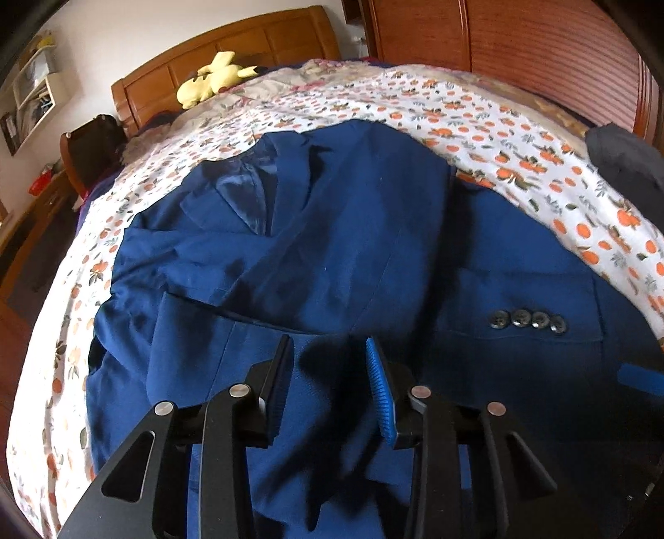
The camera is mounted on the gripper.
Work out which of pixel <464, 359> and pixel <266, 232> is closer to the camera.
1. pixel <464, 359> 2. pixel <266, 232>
1.
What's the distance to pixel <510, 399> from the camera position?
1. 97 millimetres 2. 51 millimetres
1.
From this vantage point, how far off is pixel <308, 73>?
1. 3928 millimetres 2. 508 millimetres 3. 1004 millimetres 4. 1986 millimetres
3.
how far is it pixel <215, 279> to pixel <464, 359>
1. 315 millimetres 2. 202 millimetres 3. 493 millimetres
2.
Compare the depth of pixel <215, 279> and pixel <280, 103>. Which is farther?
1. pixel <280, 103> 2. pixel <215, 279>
1.
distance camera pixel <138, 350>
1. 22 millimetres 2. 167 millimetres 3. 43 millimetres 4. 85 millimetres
2.
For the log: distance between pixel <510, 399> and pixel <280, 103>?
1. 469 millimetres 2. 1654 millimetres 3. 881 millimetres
3.
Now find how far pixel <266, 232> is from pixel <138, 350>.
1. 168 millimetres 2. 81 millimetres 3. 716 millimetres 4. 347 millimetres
1.
